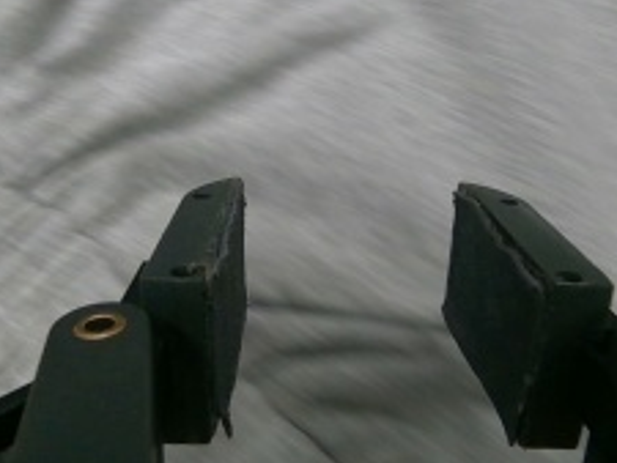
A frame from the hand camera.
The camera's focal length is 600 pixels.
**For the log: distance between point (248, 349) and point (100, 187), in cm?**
6.0cm

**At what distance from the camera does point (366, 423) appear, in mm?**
120mm

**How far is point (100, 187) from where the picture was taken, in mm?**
154mm

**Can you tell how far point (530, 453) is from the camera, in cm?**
11.6cm

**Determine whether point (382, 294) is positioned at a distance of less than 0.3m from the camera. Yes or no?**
yes

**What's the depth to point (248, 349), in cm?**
13.0cm

